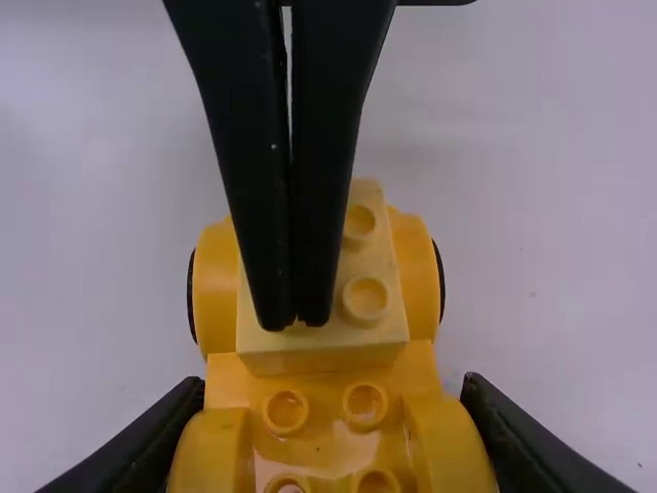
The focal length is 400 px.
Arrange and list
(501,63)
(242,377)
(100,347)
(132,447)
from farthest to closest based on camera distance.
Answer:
(501,63) → (100,347) → (242,377) → (132,447)

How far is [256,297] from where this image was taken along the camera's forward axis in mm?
68

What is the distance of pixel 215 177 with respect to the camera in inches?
5.81

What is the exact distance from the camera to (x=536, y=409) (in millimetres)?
104

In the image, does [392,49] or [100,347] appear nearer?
[100,347]

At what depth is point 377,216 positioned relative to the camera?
0.283ft

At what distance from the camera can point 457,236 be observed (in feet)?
0.441

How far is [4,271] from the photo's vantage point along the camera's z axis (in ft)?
0.408

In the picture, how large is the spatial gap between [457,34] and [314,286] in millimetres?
193

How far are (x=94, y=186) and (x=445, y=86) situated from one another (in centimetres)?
15.0

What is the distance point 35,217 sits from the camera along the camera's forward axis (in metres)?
0.136

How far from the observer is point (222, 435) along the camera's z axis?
0.234ft

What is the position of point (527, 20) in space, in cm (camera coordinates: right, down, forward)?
(10.6, -12.4, 21.4)

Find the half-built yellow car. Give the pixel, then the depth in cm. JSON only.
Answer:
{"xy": [320, 452], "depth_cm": 7.9}

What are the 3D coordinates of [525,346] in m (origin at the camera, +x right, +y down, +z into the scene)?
(0.055, 0.027, 0.114)

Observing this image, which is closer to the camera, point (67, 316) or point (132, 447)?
point (132, 447)

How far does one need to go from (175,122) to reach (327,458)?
0.141m

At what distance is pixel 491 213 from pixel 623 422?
2.81 inches

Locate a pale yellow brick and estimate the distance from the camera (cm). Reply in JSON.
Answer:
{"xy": [349, 334], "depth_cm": 7.7}
